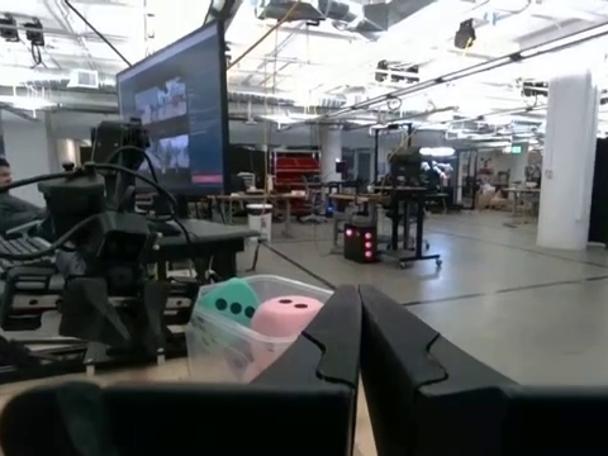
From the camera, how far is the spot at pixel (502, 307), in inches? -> 137.3 in
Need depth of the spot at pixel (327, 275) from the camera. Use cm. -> 446.8 cm
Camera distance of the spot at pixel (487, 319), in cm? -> 322.9 cm
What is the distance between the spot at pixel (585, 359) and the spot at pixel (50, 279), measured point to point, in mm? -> 3071 mm
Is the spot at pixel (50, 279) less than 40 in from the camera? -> yep
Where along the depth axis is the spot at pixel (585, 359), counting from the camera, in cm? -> 254.2 cm
